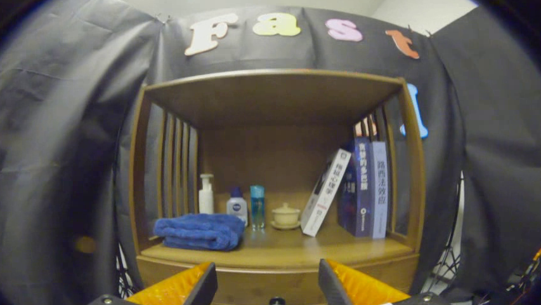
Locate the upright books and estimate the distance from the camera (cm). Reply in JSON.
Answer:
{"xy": [369, 189], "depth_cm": 44.4}

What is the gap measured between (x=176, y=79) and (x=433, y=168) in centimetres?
120.9

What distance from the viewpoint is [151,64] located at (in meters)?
0.829

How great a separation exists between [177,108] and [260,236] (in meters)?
0.434

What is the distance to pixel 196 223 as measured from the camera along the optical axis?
37.6 centimetres

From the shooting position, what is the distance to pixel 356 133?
26.28 inches

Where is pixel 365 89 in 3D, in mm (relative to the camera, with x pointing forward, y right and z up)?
(411, 206, 167)

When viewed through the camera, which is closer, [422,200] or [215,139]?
[422,200]

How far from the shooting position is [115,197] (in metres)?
0.640

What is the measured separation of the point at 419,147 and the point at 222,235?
0.425 metres

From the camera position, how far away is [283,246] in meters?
0.393

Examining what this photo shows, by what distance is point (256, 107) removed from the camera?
532 mm

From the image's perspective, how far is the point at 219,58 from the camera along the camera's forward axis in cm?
83.6

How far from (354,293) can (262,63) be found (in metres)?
0.900

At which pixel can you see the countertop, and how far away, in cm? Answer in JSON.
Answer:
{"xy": [278, 251], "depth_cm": 36.2}

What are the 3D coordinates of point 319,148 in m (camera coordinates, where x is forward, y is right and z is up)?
(0.690, 0.164, 0.019)

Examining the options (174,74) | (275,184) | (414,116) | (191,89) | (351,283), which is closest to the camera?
(351,283)

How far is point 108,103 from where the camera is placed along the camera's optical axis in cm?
60.4

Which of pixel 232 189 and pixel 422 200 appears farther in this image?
pixel 232 189
